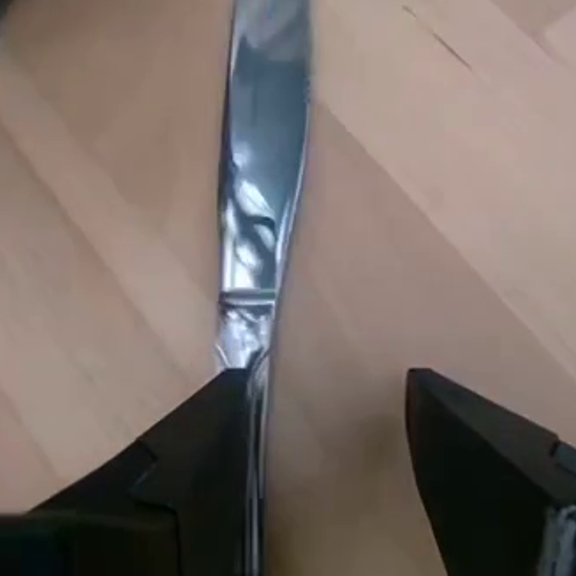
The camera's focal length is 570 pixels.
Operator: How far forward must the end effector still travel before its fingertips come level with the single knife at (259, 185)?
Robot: 0.022 m
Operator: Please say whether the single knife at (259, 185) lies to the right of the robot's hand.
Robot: nope
